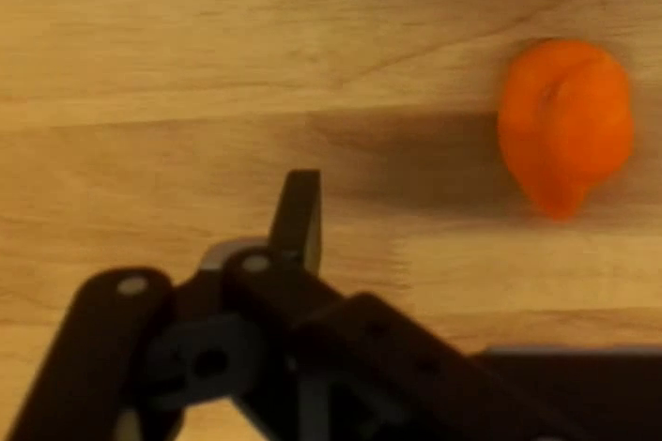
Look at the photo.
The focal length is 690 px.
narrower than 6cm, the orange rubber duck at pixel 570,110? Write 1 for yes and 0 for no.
1
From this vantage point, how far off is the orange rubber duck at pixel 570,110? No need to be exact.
Approximately 18cm.
